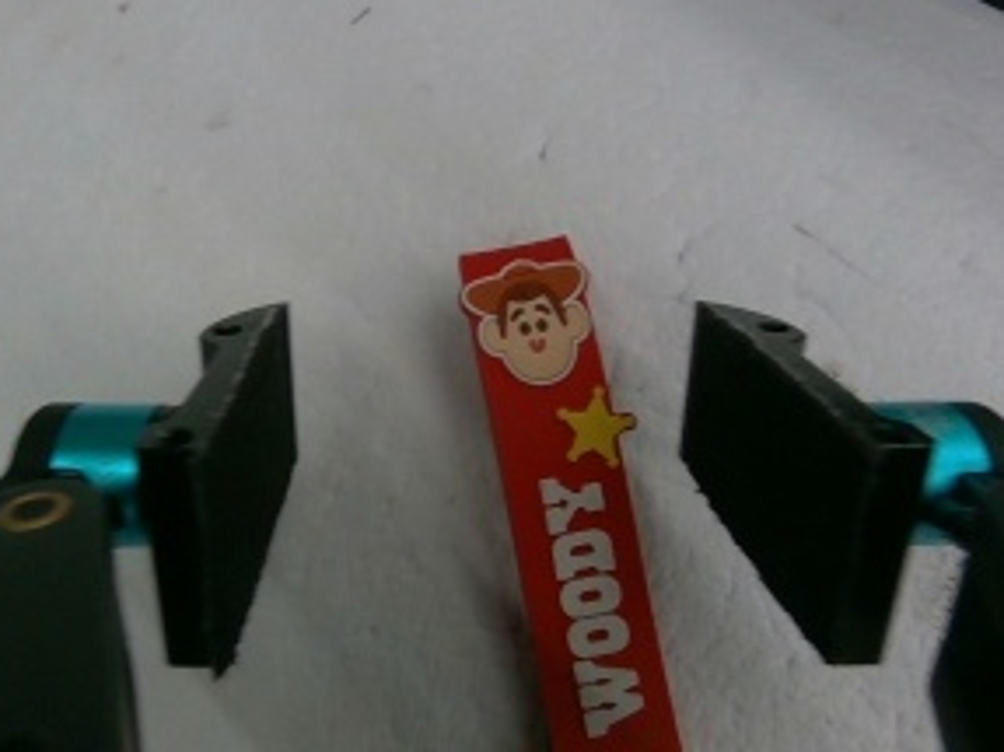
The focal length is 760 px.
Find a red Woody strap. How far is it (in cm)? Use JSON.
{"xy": [557, 428], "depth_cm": 10.0}
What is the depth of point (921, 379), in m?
0.115
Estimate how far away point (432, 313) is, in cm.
11.9
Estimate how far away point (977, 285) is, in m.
0.119
